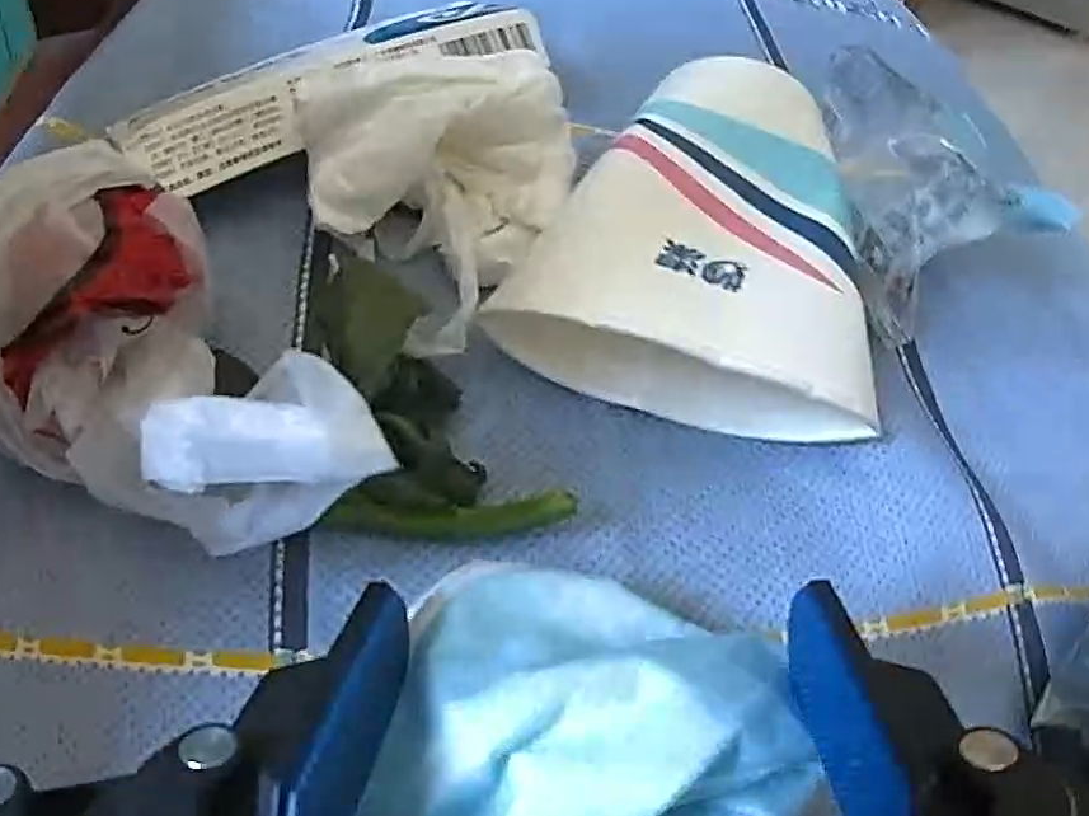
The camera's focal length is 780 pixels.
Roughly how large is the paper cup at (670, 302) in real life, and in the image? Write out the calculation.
Actual size ≈ 7.7 cm
Edge pixels: (647, 101), (685, 423)
Apparent size = √((685 − 647)² + (423 − 101)²) = 324 px
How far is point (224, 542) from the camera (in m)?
0.12
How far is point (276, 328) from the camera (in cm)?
17.7
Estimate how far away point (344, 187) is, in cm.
17.0
